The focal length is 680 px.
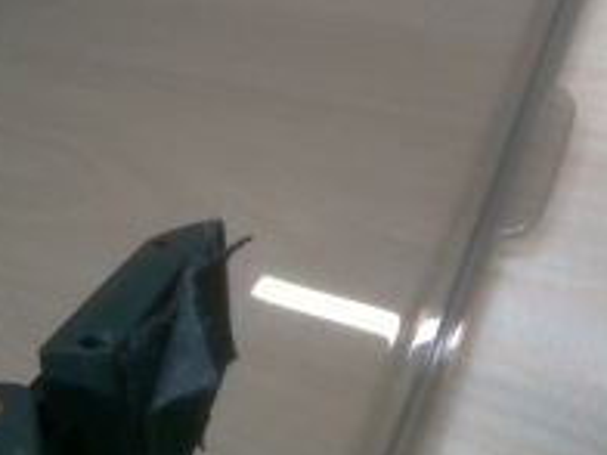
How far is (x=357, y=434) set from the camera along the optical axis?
0.463ft

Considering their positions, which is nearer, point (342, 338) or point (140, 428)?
point (140, 428)

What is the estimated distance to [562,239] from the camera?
145mm

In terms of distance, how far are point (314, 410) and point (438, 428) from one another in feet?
0.09

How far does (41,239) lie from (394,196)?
10.7cm

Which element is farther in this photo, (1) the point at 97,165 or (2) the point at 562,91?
(1) the point at 97,165

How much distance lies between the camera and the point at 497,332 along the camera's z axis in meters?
0.14

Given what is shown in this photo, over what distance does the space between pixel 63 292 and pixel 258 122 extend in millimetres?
71

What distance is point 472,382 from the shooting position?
13.7 cm

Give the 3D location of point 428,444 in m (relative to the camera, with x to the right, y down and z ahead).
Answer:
(0.026, 0.044, 0.135)

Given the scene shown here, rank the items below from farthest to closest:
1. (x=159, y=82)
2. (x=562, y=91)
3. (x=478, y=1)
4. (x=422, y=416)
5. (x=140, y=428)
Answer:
(x=159, y=82) > (x=478, y=1) > (x=562, y=91) > (x=422, y=416) > (x=140, y=428)

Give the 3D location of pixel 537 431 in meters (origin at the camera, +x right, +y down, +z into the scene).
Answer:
(0.046, 0.040, 0.127)

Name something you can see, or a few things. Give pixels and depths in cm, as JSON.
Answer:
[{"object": "lid", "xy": [162, 78], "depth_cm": 22.5}]

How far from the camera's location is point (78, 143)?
22.4cm

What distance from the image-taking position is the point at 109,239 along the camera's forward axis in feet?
0.65

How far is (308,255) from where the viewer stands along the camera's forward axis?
169 mm

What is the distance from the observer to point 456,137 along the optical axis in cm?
17.0

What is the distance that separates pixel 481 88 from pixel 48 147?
0.460 ft
